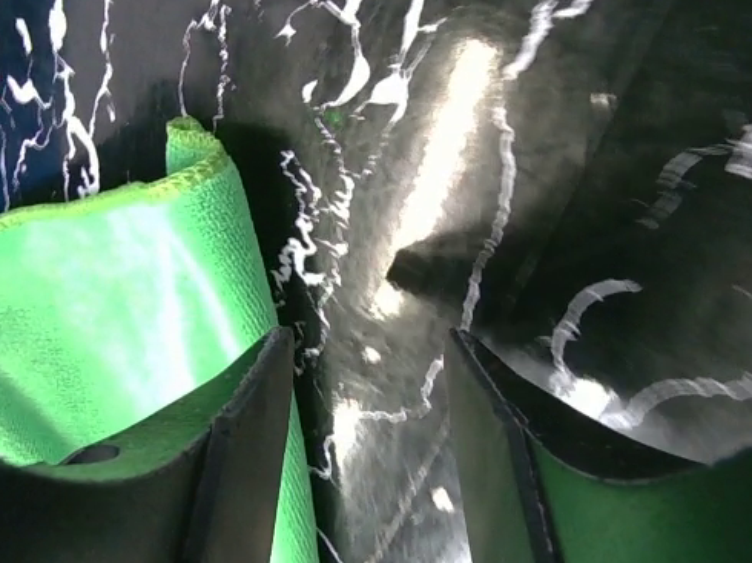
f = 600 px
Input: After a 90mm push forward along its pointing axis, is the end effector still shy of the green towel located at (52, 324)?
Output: nope
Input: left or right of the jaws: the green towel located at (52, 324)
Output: left
